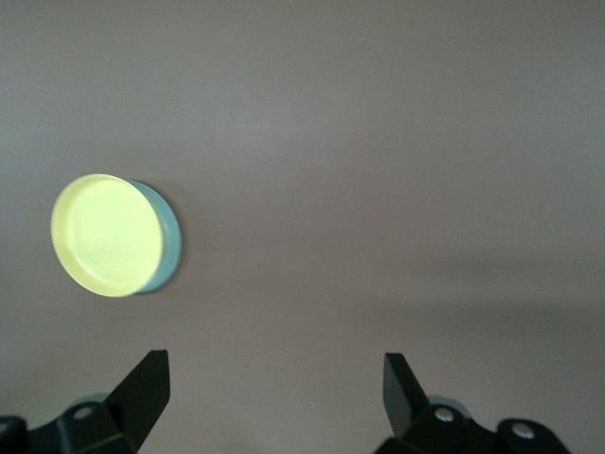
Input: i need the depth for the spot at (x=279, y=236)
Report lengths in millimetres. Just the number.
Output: 536
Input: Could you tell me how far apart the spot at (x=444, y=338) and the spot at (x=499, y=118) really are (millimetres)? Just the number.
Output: 300
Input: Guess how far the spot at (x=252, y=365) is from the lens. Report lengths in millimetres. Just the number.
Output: 576
